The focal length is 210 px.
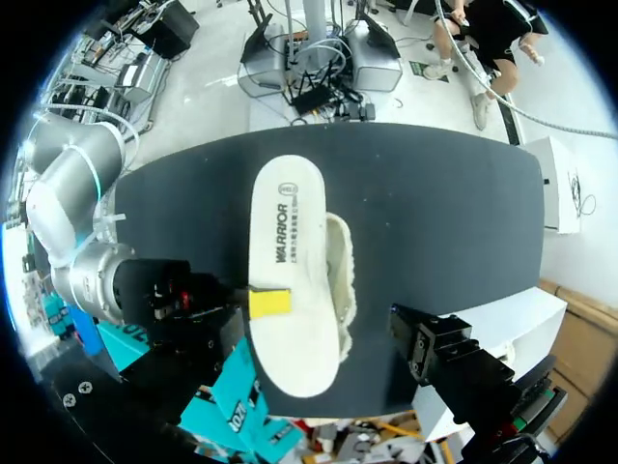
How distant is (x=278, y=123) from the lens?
0.939 m

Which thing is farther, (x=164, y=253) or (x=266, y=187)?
(x=164, y=253)

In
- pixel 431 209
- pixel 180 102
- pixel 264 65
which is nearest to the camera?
pixel 431 209

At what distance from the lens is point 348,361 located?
35.6cm

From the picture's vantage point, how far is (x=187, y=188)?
339 millimetres

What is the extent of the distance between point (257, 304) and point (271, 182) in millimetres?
106

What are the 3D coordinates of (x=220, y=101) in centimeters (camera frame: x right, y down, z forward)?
(-61.3, -88.5, 101.3)

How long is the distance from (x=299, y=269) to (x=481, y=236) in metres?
0.365

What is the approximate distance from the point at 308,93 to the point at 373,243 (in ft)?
3.042

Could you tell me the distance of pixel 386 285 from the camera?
1.084ft

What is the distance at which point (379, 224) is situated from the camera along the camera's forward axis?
0.319m

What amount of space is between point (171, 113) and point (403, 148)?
5.411 ft

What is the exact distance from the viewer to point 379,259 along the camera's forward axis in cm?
32.6

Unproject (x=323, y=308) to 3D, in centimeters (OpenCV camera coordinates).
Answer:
(0.8, 6.5, 17.9)

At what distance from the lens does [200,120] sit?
1.039m

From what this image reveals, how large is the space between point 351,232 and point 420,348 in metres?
0.264

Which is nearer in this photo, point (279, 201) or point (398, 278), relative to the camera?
point (279, 201)

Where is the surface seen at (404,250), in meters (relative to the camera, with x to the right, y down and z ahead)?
(0.151, 0.022, 0.321)

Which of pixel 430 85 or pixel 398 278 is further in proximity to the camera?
pixel 430 85

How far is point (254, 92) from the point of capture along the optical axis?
83.6 centimetres

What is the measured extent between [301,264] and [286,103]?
105.2 cm

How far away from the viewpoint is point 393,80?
73.7cm

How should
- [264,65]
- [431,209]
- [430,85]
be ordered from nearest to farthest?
1. [431,209]
2. [264,65]
3. [430,85]
